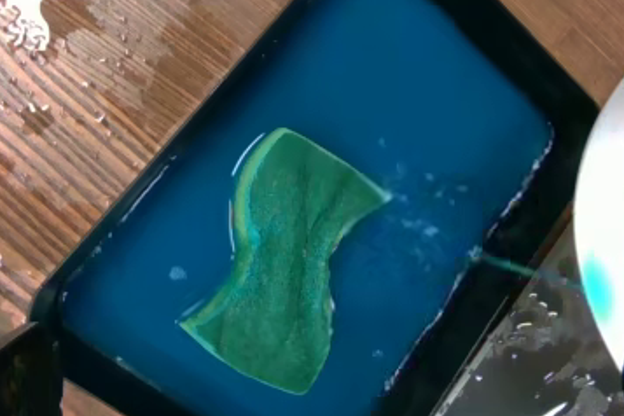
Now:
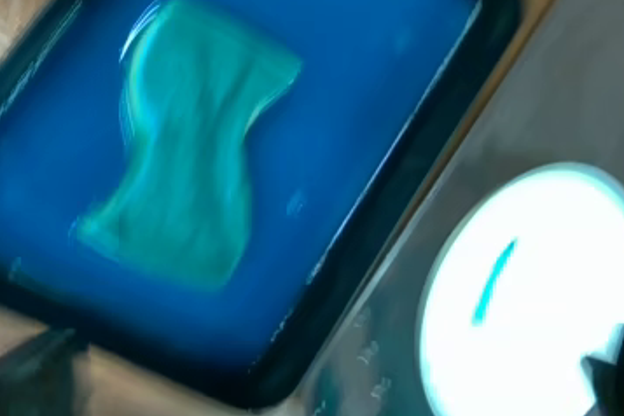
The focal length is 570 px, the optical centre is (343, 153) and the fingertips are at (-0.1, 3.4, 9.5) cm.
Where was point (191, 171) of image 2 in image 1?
[284, 282]
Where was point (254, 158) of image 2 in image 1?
[340, 273]
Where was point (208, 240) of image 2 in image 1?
[294, 348]
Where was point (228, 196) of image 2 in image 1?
[314, 308]
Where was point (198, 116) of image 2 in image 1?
[295, 231]
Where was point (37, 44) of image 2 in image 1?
[164, 160]
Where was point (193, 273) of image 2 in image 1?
[278, 379]
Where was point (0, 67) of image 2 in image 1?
[136, 179]
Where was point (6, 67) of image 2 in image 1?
[140, 179]
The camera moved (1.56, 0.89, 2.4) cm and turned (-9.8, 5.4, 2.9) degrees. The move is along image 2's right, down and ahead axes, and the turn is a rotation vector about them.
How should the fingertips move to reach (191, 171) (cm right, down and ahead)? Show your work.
Same point in image 1: (284, 282)
Lens distortion: small
With the camera's turn undone = (284, 282) rotated by (9.8, -5.4, -2.9) degrees = (235, 188)
Disparity in x = 235 - 191 = 44 px
Pixels from centre = 235 - 343 = -108 px
Depth = (focal length * move right - pixels from centre * move ahead) / disparity = (570 * 1.56 - (-108) * 2.4) / 44 = (889.2 - (-259.2)) / 44 = 1148.4 / 44 = 26.1 cm
Right of the camera = (x - centre x) * depth / focal length = (191 - 343) * 26.1 / 570 = -7.0 cm
Down from the camera = (y - centre y) * depth / focal length = (171 - 153) * 26.1 / 570 = 0.8 cm
From the fingertips = (right, down, depth) - fingertips = (-7.0, 0.8, 26.1) - (-0.1, 3.4, 9.5) = (-6.9, -2.6, 16.6) cm
Between the fingers? no
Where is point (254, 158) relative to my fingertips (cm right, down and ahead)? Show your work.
Same point in image 1: (340, 273)
Lens distortion: small
With the camera's turn undone = (340, 273) rotated by (9.8, -5.4, -2.9) degrees = (290, 175)
Disparity in x = 290 - 254 = 36 px
Pixels from centre = 290 - 343 = -53 px
Depth = (focal length * move right - pixels from centre * move ahead) / disparity = (570 * 1.56 - (-53) * 2.4) / 36 = (889.2 - (-127.2)) / 36 = 1016.4 / 36 = 28.2 cm
Right of the camera = (x - centre x) * depth / focal length = (254 - 343) * 28.2 / 570 = -4.4 cm
Down from the camera = (y - centre y) * depth / focal length = (158 - 153) * 28.2 / 570 = 0.2 cm
From the fingertips = (right, down, depth) - fingertips = (-4.4, 0.2, 28.2) - (-0.1, 3.4, 9.5) = (-4.3, -3.2, 18.7) cm
Between the fingers? no
